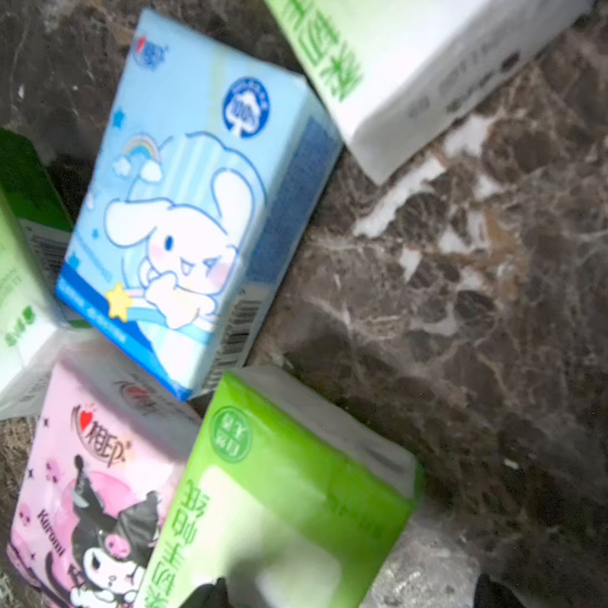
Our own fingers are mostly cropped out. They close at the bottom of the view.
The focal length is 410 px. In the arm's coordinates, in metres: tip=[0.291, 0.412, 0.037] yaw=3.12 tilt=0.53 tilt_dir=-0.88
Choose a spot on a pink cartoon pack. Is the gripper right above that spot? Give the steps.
Pink cartoon pack: pixel (114, 430)
Where the gripper would land: (347, 599)
Gap right in the picture ≈ -0.061 m
Gap up in the picture ≈ 0.034 m
Picture right, in the arm's axes = (cos(yaw), sin(yaw)) = (cos(3.12), sin(3.12)) = (-1.000, 0.022)
Picture up, in the arm's axes = (-sin(yaw), cos(yaw)) = (-0.022, -1.000)
Move = gap right × picture right + gap up × picture up = -0.061 × (-1.000, 0.022) + 0.034 × (-0.022, -1.000) = (0.060, -0.035) m
Target = tip + move = (0.291, 0.412) + (0.060, -0.035) = (0.351, 0.377) m
Distance to move = √(0.060² + (-0.035)²) = 0.069 m
Lined up (within 0.02 m)? 0.069 ≥ 0.02, so no
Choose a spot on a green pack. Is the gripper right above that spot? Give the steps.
Green pack: pixel (296, 499)
Where the gripper would land: (347, 599)
Gap right in the picture ≈ -0.007 m
Gap up in the picture ≈ 0.026 m
Picture right, in the arm's axes = (cos(yaw), sin(yaw)) = (cos(3.12), sin(3.12)) = (-1.000, 0.022)
Picture up, in the arm's axes = (-sin(yaw), cos(yaw)) = (-0.022, -1.000)
Move = gap right × picture right + gap up × picture up = -0.007 × (-1.000, 0.022) + 0.026 × (-0.022, -1.000) = (0.006, -0.026) m
Target = tip + move = (0.291, 0.412) + (0.006, -0.026) = (0.297, 0.386) m
Distance to move = √(0.006² + (-0.026)²) = 0.027 m
Lined up (within 0.02 m)? 0.027 ≥ 0.02, so no
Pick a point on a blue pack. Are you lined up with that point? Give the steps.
Blue pack: pixel (219, 148)
Where the gripper would land: (347, 599)
Gap right in the picture ≈ -0.026 m
Gap up in the picture ≈ 0.094 m
Picture right, in the arm's axes = (cos(yaw), sin(yaw)) = (cos(3.12), sin(3.12)) = (-1.000, 0.022)
Picture up, in the arm's axes = (-sin(yaw), cos(yaw)) = (-0.022, -1.000)
Move = gap right × picture right + gap up × picture up = -0.026 × (-1.000, 0.022) + 0.094 × (-0.022, -1.000) = (0.024, -0.095) m
Target = tip + move = (0.291, 0.412) + (0.024, -0.095) = (0.315, 0.317) m
Distance to move = √(0.024² + (-0.095)²) = 0.098 m
Lined up (within 0.02 m)? 0.098 ≥ 0.02, so no
